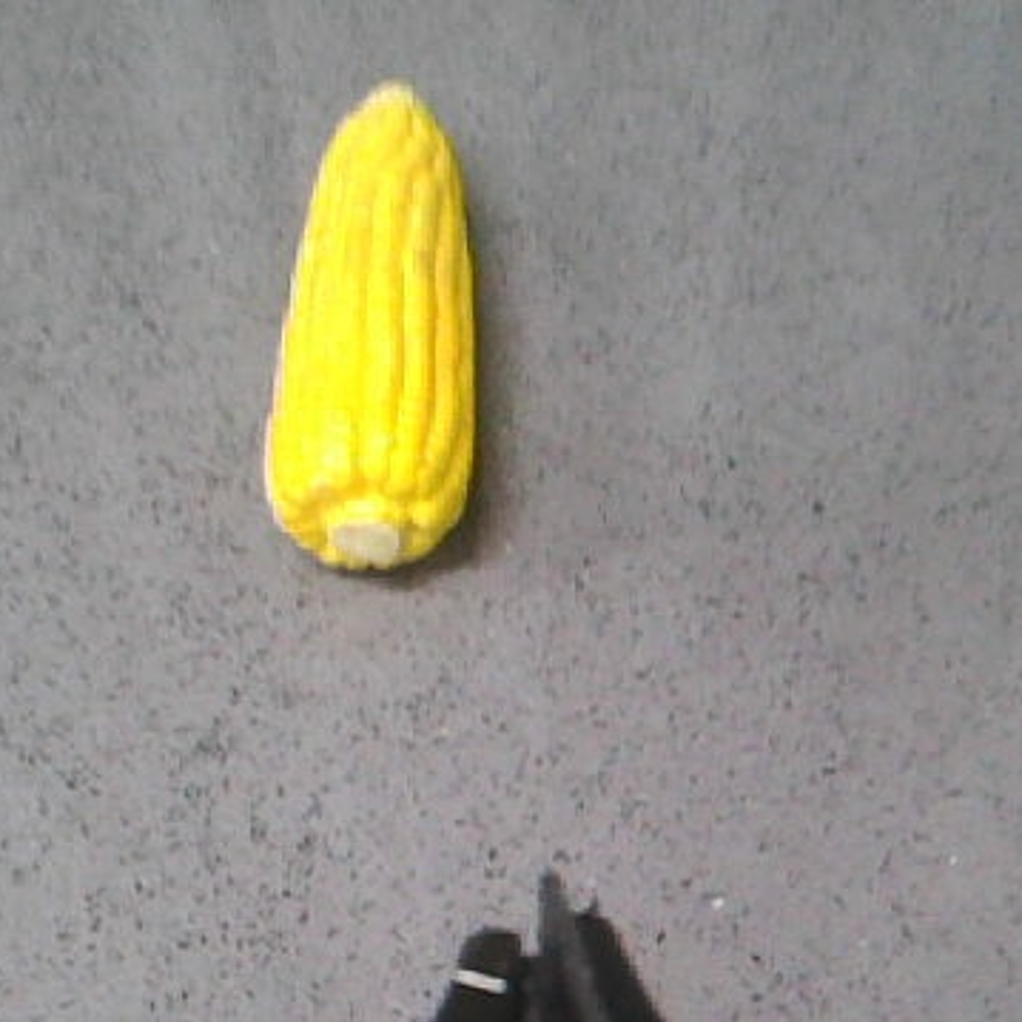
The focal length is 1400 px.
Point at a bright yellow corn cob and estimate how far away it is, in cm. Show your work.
Location: (368, 439)
Endpoints: (289, 321), (471, 331)
Size in pixels = √((471 − 289)² + (331 − 321)²) = 182 px
Actual size ≈ 4.7 cm
Distance = focal length × actual size ÷ size in pixels = 1400 × 4.7 ÷ 182 = 36.2 cm
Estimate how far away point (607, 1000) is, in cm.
9.8
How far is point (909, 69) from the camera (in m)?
0.496
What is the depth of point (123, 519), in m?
0.373
